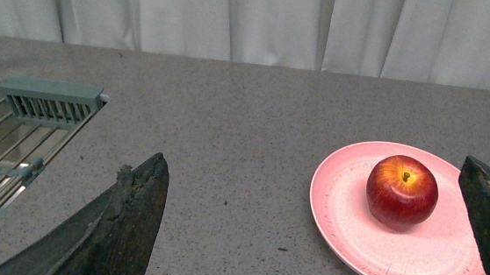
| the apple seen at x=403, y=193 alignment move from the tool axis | 5.0 in to the right; 8.4 in down |
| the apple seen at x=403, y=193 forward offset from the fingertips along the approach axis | 8.0 in |
